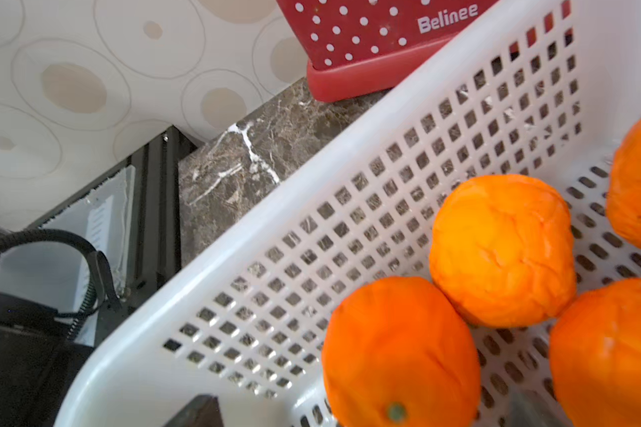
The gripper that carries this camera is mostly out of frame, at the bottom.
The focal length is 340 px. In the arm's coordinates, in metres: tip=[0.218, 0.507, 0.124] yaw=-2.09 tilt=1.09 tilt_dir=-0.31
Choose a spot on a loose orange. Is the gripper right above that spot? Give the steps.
Loose orange: pixel (397, 369)
Where the gripper would land: (397, 421)
Gap right in the image ≈ 0.003 m
Gap up in the image ≈ 0.015 m
Image right, in the arm's axes = (cos(yaw), sin(yaw)) = (cos(-2.09), sin(-2.09)) = (-0.496, -0.868)
Image up, in the arm's axes = (-sin(yaw), cos(yaw)) = (0.868, -0.496)
Move = gap right * image right + gap up * image up = 0.003 * (-0.496, -0.868) + 0.015 * (0.868, -0.496) = (0.012, -0.010) m
New position = tip + move = (0.218, 0.507) + (0.012, -0.010) = (0.230, 0.497) m
Length of the move = sqrt(0.012^2 + (-0.010)^2) = 0.016 m
Lined up (within 0.02 m)? 0.016 < 0.02, so yes
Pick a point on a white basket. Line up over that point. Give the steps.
White basket: pixel (246, 232)
Where the gripper would land: (397, 421)
Gap right in the image ≈ -0.055 m
Gap up in the image ≈ 0.065 m
Image right, in the arm's axes = (cos(yaw), sin(yaw)) = (cos(-2.09), sin(-2.09)) = (-0.496, -0.868)
Image up, in the arm's axes = (-sin(yaw), cos(yaw)) = (0.868, -0.496)
Move = gap right * image right + gap up * image up = -0.055 * (-0.496, -0.868) + 0.065 * (0.868, -0.496) = (0.084, 0.015) m
New position = tip + move = (0.218, 0.507) + (0.084, 0.015) = (0.302, 0.522) m
Length of the move = sqrt(0.084^2 + 0.015^2) = 0.085 m
Lined up before moving (within 0.02 m)? 0.085 >= 0.02, so no
